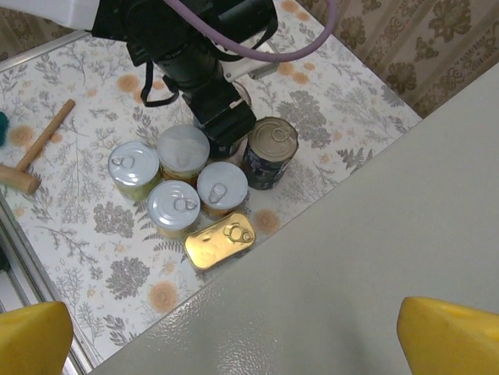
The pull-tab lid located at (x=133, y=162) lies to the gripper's left.
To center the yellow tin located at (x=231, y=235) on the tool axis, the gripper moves 0.002 m right and 0.187 m down.
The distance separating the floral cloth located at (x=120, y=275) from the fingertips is 0.431 m.
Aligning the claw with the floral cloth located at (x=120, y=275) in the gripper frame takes 0.160 m left and 0.247 m down.
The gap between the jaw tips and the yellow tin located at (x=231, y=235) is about 0.377 m.
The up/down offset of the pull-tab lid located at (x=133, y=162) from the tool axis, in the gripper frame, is 0.100 m down.
